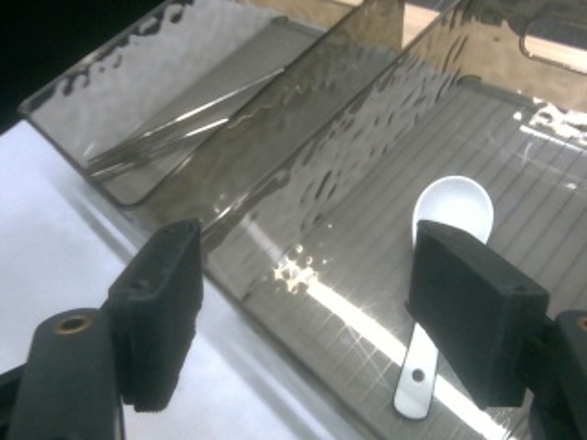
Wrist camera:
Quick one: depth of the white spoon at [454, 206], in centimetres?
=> 23.7
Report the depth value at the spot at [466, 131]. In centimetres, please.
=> 29.3
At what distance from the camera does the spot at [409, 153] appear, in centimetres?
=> 29.0
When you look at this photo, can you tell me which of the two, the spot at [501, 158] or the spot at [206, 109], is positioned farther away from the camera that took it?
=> spot at [206, 109]
